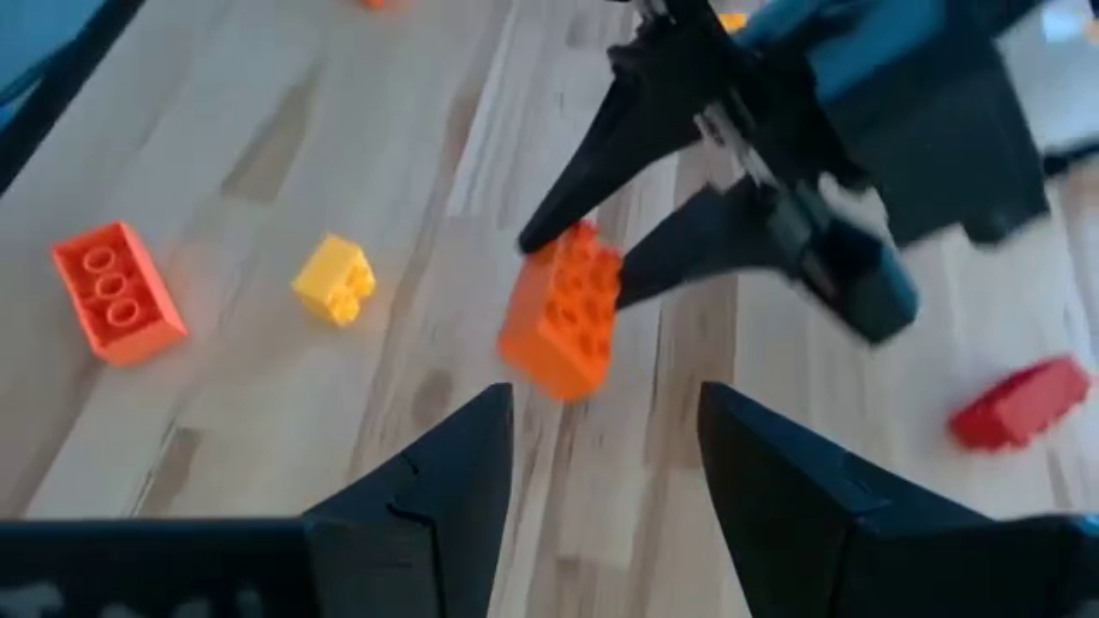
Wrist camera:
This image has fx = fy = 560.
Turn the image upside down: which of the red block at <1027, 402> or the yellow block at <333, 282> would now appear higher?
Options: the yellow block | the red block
the red block
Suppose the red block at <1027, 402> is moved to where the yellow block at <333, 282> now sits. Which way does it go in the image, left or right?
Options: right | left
left
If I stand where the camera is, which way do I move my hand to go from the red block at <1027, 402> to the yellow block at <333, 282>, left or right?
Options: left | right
left
